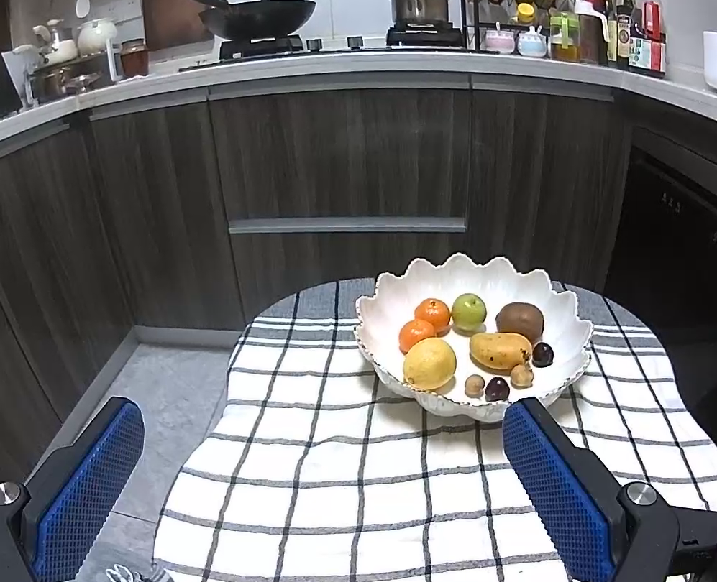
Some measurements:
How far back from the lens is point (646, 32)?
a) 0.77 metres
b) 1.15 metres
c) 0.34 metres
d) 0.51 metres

a)

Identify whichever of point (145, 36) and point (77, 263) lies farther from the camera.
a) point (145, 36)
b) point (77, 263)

a)

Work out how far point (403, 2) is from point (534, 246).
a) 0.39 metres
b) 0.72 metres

b)

